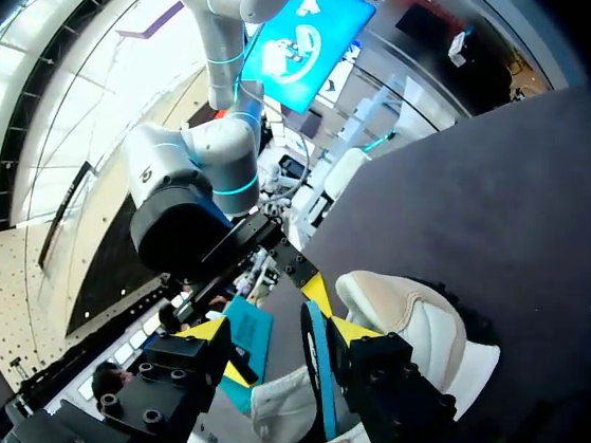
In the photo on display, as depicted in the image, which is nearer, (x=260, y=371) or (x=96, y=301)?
(x=260, y=371)

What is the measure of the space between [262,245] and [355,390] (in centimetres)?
13.9

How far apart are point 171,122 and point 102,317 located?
6360mm

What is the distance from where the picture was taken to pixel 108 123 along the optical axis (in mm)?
3963

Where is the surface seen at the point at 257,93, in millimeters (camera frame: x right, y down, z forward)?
(-101, -364, 553)

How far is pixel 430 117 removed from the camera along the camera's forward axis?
1.434 meters

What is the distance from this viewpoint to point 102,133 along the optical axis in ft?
13.148

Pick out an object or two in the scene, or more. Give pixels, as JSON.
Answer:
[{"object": "insole", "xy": [315, 381]}]

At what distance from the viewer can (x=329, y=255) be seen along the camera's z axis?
1.918ft

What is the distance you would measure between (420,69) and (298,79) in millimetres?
911

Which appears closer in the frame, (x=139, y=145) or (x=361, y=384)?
(x=361, y=384)

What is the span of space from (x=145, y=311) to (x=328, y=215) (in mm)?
7591

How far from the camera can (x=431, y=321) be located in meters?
0.083

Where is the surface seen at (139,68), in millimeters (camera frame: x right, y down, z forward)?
(-3699, -3876, 3484)

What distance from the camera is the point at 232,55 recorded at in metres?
0.405

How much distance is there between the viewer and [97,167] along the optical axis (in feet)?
14.265

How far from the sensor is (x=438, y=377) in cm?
7.1
